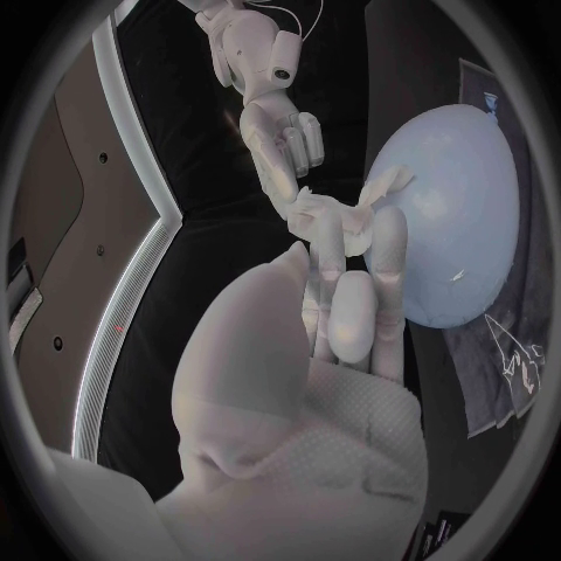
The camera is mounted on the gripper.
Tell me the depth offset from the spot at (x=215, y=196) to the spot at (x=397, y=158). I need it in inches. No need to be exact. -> -44 in
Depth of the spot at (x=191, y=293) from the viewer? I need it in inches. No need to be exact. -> 36 in
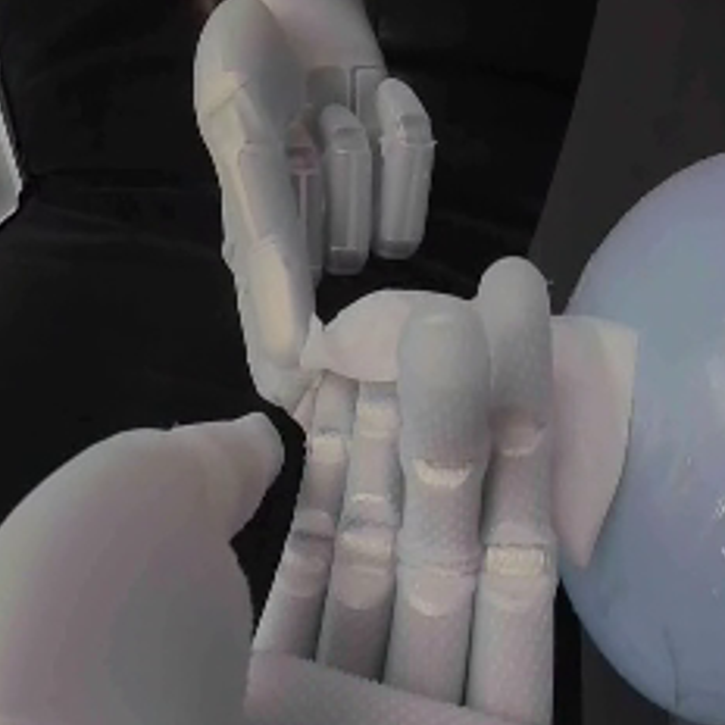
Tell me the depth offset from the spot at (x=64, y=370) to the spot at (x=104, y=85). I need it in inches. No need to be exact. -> 9 in
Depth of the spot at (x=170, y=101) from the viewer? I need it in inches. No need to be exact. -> 40 in
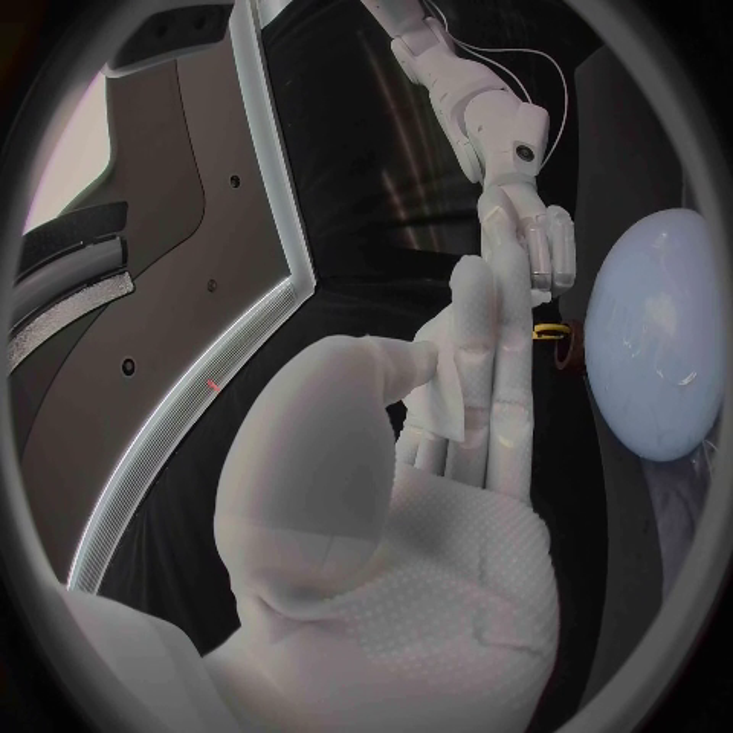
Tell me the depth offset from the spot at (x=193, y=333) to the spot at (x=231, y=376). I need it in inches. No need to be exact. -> 9 in
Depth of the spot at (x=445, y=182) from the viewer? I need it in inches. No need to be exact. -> 32 in
